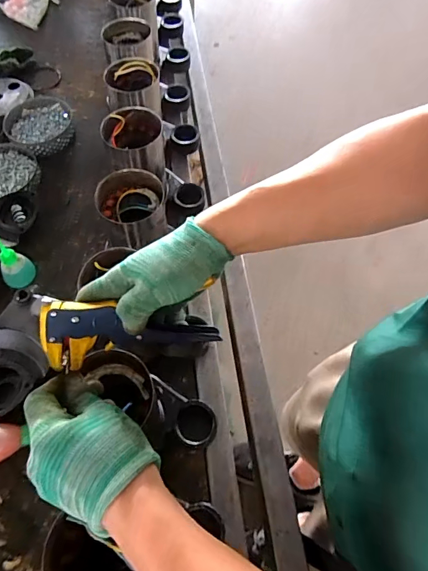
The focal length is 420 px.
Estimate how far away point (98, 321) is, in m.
0.40
